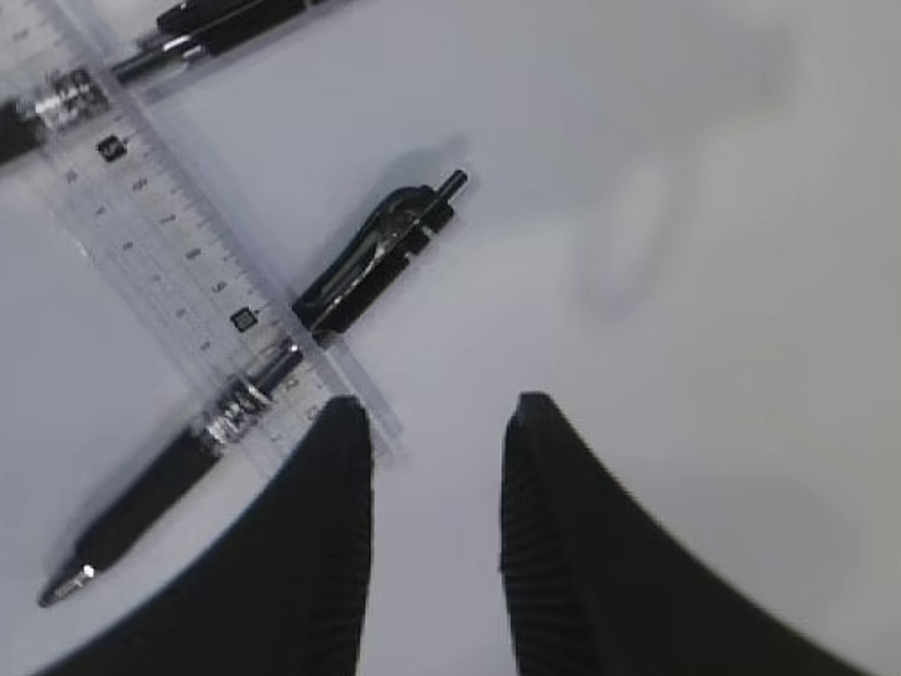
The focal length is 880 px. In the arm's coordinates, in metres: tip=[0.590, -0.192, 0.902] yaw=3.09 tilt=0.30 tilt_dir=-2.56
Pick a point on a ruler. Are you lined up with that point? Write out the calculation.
Ruler: at (135, 164)
Going straight down, the gripper lands at: (321, 234)
Offset right in the picture ≈ -0.042 m
Offset up in the picture ≈ 0.021 m
Picture right, in the arm's axes = (cos(yaw), sin(yaw)) = (cos(3.09), sin(3.09)) = (-0.999, 0.052)
Picture up, in the arm's axes = (-sin(yaw), cos(yaw)) = (-0.052, -0.999)
Move = offset right × picture right + offset up × picture up = -0.042 × (-0.999, 0.052) + 0.021 × (-0.052, -0.999) = (0.041, -0.023) m
Target = tip + move = (0.590, -0.192) + (0.041, -0.023) = (0.631, -0.215) m
Distance to move = √(0.041² + (-0.023)²) = 0.047 m
Lined up (within 0.02 m)? 0.047 ≥ 0.02, so no
